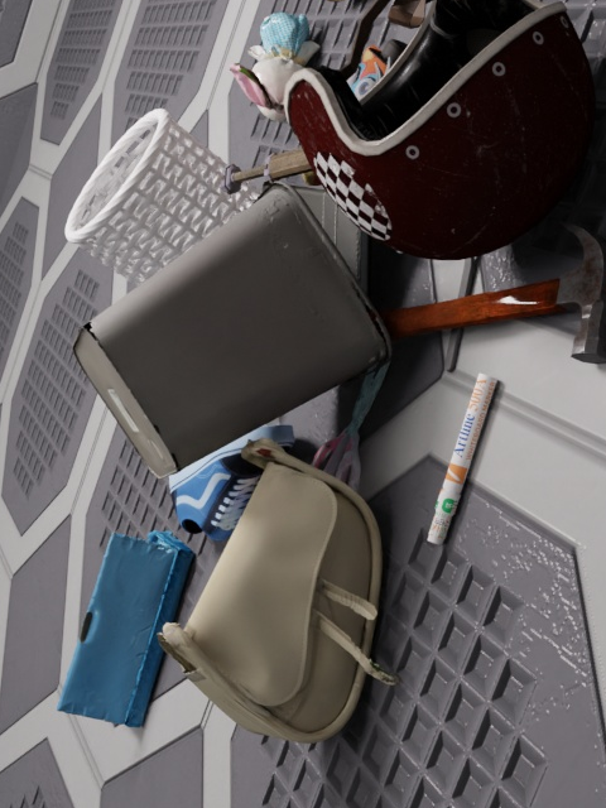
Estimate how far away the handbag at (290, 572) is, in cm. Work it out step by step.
Edges: (352, 488), (242, 728)
Actual size across the line of sight ~ 22.7 cm
Size in pixels = sqrt((352 - 242)**2 + (728 - 488)**2) = 264 px
Focal length ~ 1160 px
Distance from the camera = focal length * actual size / size in pixels = 1160 * 22.7 / 264 = 99.7 cm
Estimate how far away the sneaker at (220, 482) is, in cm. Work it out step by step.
Edges: (266, 424), (190, 534)
Actual size across the line of sight ~ 14.5 cm
Size in pixels = sqrt((266 - 190)**2 + (534 - 424)**2) = 134 px
Distance from the camera = focal length * actual size / size in pixels = 1160 * 14.5 / 134 = 125.5 cm
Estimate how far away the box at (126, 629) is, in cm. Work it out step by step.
Edges: (157, 531), (97, 720)
Actual size across the line of sight ~ 24.1 cm
Size in pixels = sqrt((157 - 97)**2 + (720 - 531)**2) = 198 px
Distance from the camera = focal length * actual size / size in pixels = 1160 * 24.1 / 198 = 141.2 cm
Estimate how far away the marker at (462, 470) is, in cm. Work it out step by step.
Edges: (488, 376), (433, 545)
Actual size across the line of sight ~ 14.7 cm
Size in pixels = sqrt((488 - 433)**2 + (545 - 376)**2) = 178 px
Distance from the camera = focal length * actual size / size in pixels = 1160 * 14.7 / 178 = 95.8 cm
